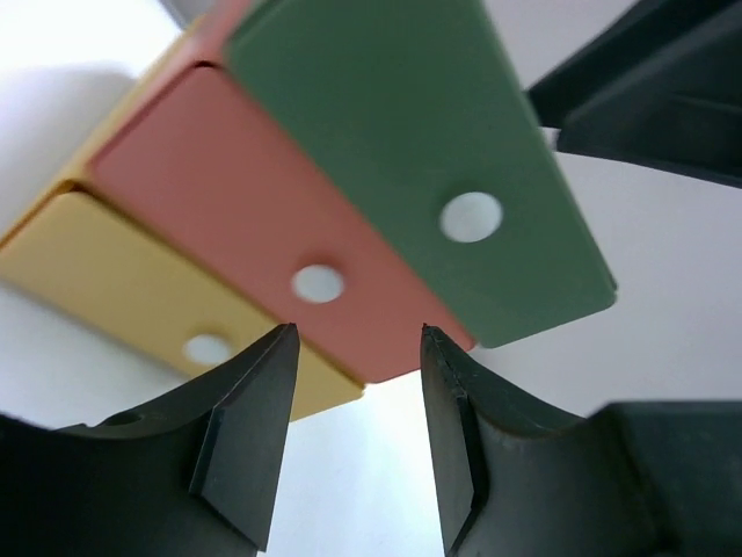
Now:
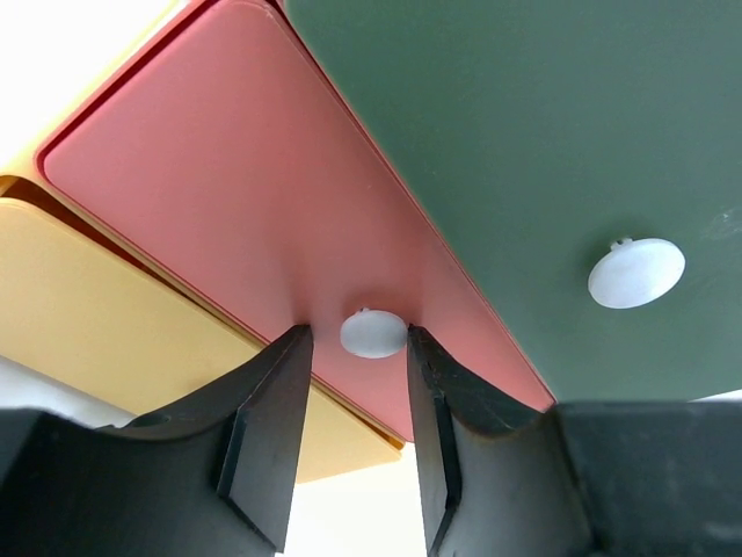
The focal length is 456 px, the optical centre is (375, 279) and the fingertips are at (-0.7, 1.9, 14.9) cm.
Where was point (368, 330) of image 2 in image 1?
[315, 281]
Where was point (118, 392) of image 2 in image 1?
[138, 338]
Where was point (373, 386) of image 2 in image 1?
[328, 329]
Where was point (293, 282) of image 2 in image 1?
[260, 245]
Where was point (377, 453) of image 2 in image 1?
[344, 393]
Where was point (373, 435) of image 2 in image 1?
[338, 376]
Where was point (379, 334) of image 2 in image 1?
[324, 284]
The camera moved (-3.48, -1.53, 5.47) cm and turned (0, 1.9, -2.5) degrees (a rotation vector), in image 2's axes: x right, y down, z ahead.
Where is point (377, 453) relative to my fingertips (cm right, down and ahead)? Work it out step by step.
Same point in image 1: (344, 393)
Lens distortion: small
With the camera's turn undone = (344, 393) rotated by (0, -1.9, 2.5) degrees = (324, 392)
Shift in y = 392 - 453 = -61 px
Pixels from centre = 392 - 279 = 113 px
Depth = (focal length * move down - pixels from centre * move ahead) / shift = (456 * (-1.53) - 113 * 5.47) / (-61) = (-697.68 - 618.11) / (-61) = -1315.79 / (-61) = 21.6 cm
Right of the camera = (x - centre x) * depth / focal length = (377 - 375) * 21.6 / 456 = 0.1 cm
Down from the camera = (y - centre y) * depth / focal length = (453 - 279) * 21.6 / 456 = 8.2 cm
Offset = (right, down, depth) - fingertips = (0.1, 8.2, 21.6) - (-0.7, 1.9, 14.9) = (0.8, 6.3, 6.7) cm
Between the fingers? no
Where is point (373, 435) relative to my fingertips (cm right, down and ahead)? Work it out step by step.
Same point in image 1: (338, 376)
Lens distortion: small
With the camera's turn undone = (338, 376) rotated by (0, -1.9, 2.5) degrees = (319, 374)
Shift in y = 374 - 435 = -61 px
Pixels from centre = 374 - 279 = 95 px
Depth = (focal length * move down - pixels from centre * move ahead) / shift = (456 * (-1.53) - 95 * 5.47) / (-61) = (-697.68 - 519.65) / (-61) = -1217.33 / (-61) = 20.0 cm
Right of the camera = (x - centre x) * depth / focal length = (373 - 375) * 20.0 / 456 = -0.1 cm
Down from the camera = (y - centre y) * depth / focal length = (435 - 279) * 20.0 / 456 = 6.8 cm
Offset = (right, down, depth) - fingertips = (-0.1, 6.8, 20.0) - (-0.7, 1.9, 14.9) = (0.6, 4.9, 5.1) cm
Between the fingers? no
